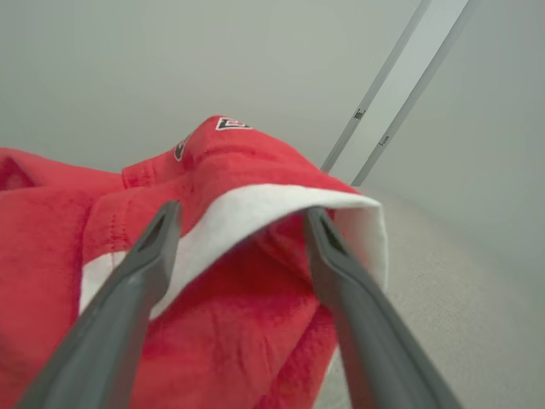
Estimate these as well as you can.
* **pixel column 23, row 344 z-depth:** 0.09 m
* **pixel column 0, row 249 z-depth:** 0.10 m
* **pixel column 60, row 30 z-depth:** 0.43 m
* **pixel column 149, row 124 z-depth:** 0.63 m
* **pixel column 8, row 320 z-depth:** 0.09 m
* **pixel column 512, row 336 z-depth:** 0.44 m
